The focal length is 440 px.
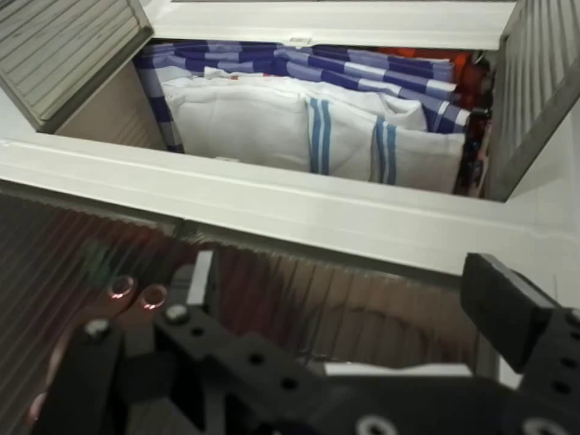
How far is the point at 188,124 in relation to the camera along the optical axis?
1.876 feet

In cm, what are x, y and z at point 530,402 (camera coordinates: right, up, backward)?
(4.2, -3.2, -8.2)

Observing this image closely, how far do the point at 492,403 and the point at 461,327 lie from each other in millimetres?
173

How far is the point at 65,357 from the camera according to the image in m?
0.09

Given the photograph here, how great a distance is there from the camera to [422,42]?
42.9 centimetres

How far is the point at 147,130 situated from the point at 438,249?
1.473 ft

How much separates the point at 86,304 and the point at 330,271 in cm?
16.3

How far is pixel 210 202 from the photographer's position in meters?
0.31

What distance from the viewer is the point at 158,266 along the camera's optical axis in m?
0.30

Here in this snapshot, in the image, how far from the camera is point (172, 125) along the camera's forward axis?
0.60 metres

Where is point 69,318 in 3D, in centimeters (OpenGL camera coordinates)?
(-14.4, -6.6, -28.0)

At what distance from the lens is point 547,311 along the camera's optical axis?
0.13m

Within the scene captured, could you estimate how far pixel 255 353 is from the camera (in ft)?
0.30

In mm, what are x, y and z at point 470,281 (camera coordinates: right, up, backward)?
(63, -22, -162)

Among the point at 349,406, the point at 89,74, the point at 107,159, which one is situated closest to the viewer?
the point at 349,406

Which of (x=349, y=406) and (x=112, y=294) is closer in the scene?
(x=349, y=406)

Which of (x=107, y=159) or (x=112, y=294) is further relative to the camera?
(x=107, y=159)

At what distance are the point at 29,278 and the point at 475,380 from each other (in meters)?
0.31

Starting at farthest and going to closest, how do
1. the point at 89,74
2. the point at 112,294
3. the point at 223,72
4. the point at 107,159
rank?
the point at 223,72, the point at 89,74, the point at 107,159, the point at 112,294

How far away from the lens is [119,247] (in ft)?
1.02

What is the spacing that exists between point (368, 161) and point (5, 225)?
37.4cm

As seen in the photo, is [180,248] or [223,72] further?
[223,72]

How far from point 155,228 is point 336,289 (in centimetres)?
13.7
